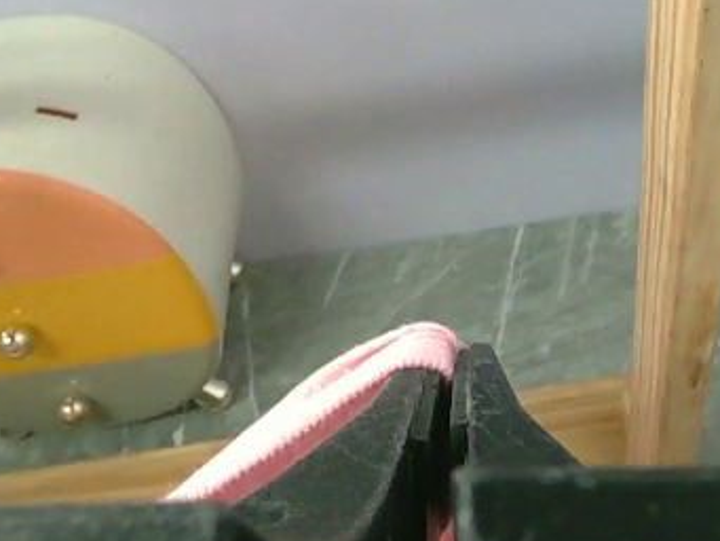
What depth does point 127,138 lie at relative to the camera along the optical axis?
1.712 ft

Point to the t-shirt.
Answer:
(336,400)

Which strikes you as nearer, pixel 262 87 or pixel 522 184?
pixel 262 87

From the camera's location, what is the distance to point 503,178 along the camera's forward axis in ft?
2.196

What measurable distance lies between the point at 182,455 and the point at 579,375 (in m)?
0.276

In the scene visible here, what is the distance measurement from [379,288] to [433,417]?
581 millimetres

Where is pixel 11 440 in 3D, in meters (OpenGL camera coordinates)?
(-0.257, -0.127, -0.666)

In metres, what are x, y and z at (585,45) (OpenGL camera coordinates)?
(0.161, 0.161, -0.574)

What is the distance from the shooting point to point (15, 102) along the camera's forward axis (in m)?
0.512

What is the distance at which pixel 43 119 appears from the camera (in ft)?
1.649

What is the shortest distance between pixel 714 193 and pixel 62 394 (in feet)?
1.610

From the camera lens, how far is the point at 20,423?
0.627 metres

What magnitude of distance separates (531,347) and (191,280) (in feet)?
0.826

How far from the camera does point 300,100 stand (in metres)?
0.622

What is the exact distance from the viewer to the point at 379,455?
0.303 feet

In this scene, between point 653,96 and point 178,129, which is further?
point 178,129

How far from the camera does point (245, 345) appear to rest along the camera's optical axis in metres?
0.679
